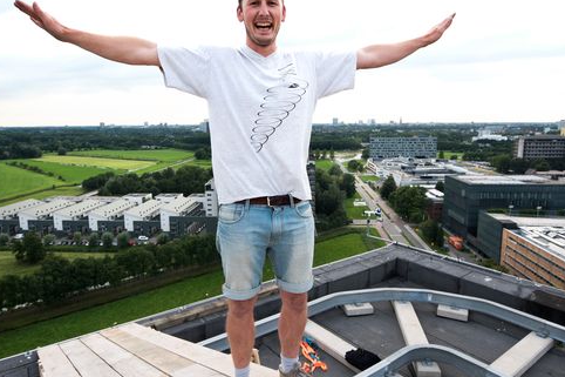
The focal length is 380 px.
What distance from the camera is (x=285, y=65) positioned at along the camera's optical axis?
2.42 m

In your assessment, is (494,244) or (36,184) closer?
(494,244)

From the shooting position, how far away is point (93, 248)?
3619 centimetres

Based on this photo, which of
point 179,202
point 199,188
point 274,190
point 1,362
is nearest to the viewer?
point 274,190

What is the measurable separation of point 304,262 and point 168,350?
6.31 feet

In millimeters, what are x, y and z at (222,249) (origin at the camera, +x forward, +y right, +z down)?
(2406, -378, 379)

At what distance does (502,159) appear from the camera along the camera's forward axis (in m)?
72.1

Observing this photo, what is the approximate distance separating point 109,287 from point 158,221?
15583mm

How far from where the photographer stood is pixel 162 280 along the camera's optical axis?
27.1 metres

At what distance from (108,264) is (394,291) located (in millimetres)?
22881

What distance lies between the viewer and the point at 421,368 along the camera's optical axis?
4588 mm

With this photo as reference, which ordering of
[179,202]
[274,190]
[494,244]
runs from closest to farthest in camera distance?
[274,190] < [494,244] < [179,202]

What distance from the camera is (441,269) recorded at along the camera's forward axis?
301 inches

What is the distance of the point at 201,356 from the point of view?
3332 millimetres

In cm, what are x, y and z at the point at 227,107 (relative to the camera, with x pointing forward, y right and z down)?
(231, -33, -49)

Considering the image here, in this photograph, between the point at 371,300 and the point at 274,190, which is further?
the point at 371,300

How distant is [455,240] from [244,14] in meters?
36.0

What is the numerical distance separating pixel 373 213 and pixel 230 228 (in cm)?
4251

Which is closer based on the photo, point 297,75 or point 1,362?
point 297,75

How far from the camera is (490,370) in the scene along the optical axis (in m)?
3.97

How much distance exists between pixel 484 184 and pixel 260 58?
38.0 m

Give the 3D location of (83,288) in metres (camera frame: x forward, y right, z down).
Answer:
(24.17, -12.47, 6.23)

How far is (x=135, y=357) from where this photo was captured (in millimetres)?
3550
